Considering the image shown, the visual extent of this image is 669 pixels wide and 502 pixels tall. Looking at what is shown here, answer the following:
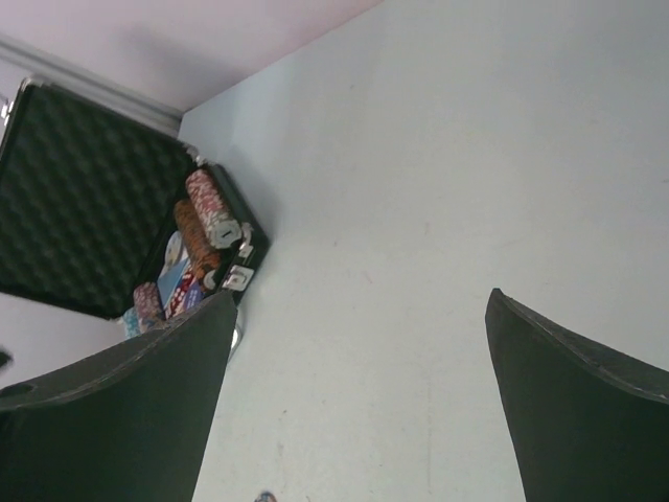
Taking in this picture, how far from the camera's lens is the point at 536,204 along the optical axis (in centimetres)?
26.7

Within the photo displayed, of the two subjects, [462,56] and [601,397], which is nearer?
[601,397]

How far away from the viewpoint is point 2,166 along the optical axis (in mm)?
568

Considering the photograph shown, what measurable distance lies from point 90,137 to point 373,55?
0.38 meters

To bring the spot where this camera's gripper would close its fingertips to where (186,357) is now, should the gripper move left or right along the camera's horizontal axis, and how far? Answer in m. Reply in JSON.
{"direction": "left", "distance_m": 0.043}

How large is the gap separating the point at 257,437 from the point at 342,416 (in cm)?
12.2

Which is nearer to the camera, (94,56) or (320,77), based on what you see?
(320,77)

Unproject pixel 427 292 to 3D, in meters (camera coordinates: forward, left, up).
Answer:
(0.317, -0.066, -0.029)

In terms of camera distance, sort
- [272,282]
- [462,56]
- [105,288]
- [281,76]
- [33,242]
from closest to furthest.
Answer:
[462,56] → [272,282] → [281,76] → [33,242] → [105,288]

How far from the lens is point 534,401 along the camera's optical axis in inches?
4.17

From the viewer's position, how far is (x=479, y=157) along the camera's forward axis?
0.31m

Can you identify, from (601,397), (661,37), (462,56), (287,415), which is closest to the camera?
(601,397)

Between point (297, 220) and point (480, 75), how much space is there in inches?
8.91

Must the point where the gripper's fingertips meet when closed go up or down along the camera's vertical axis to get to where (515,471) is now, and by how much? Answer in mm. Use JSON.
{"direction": "down", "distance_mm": 104}

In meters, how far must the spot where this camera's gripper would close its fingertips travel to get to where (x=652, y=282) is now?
0.16

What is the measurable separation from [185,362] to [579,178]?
236mm

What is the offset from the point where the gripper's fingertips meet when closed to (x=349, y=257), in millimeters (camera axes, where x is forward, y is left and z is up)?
(242, -6, 11)

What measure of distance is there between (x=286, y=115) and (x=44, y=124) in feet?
0.96

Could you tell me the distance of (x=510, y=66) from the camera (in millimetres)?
306

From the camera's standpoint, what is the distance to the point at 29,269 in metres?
0.64

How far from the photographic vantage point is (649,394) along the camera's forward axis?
6.7 cm

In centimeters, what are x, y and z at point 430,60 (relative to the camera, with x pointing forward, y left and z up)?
(37.1, -8.0, 15.9)

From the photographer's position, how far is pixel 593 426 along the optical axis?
79mm

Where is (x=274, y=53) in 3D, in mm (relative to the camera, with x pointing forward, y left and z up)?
(592, 77, 257)

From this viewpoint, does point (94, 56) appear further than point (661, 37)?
Yes

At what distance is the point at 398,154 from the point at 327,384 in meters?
0.20

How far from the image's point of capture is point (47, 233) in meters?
0.62
